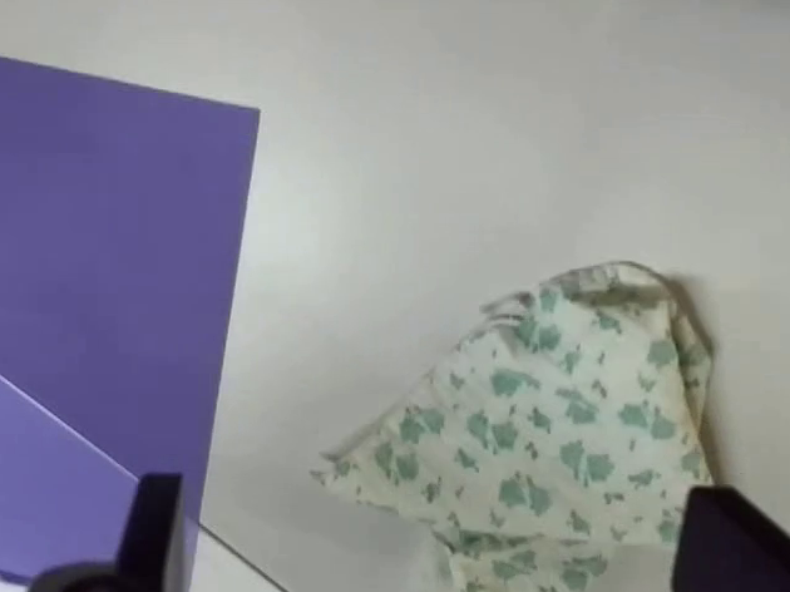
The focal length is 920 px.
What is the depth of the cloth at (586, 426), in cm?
50.2
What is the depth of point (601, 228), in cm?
45.2
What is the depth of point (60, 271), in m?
0.501
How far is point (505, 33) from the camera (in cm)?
42.5
